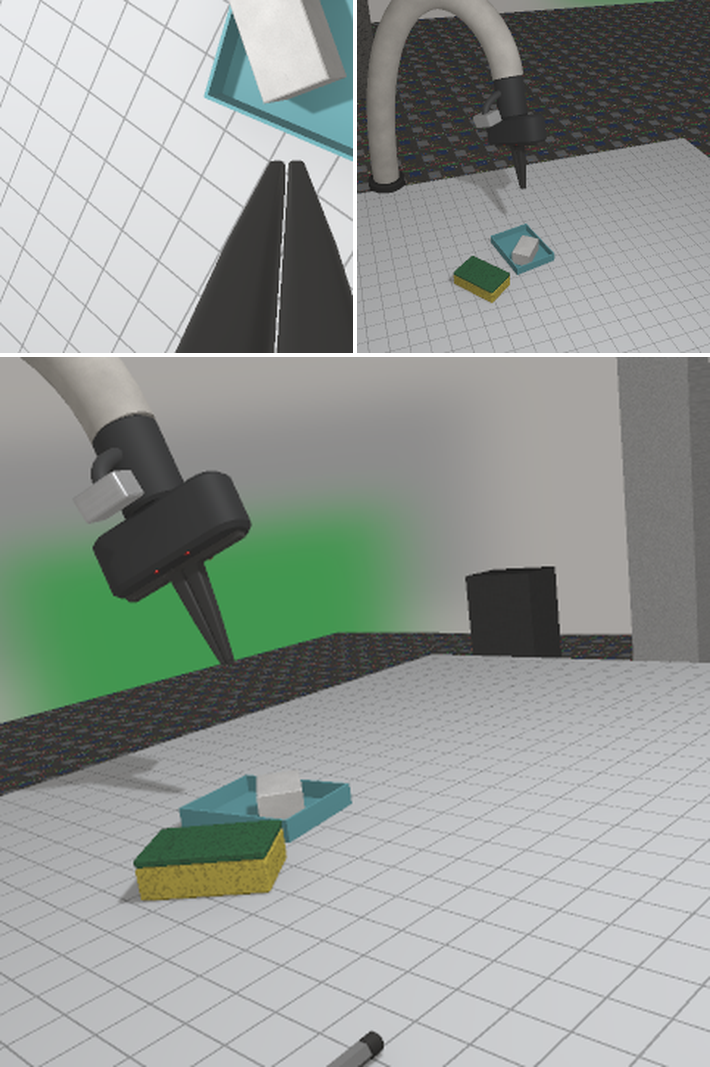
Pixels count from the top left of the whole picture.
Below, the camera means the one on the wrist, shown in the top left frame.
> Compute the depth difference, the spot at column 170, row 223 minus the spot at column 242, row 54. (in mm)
The spot at column 170, row 223 sits 56 millimeters further back.
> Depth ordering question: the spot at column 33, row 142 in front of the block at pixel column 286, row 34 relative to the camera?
No
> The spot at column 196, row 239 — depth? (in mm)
I'd say 339 millimeters.
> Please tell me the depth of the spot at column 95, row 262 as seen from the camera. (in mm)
About 391 millimeters.
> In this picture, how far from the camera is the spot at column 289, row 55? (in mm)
That's 244 millimeters.
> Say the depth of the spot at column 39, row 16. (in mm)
The spot at column 39, row 16 sits about 380 millimeters away.
